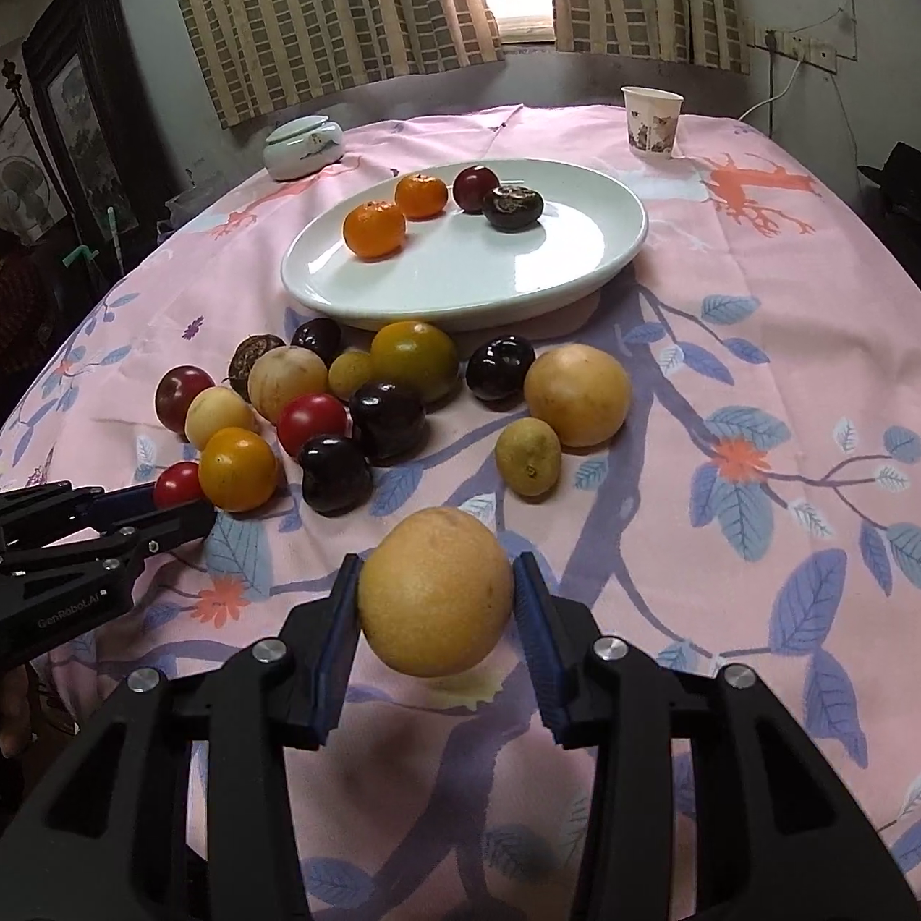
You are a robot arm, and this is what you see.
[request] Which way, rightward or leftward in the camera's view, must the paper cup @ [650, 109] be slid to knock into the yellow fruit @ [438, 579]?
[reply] Leftward
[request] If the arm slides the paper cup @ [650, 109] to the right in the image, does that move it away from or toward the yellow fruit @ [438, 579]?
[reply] Away from
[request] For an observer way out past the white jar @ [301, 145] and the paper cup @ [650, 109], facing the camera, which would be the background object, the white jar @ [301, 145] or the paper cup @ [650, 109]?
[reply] The paper cup
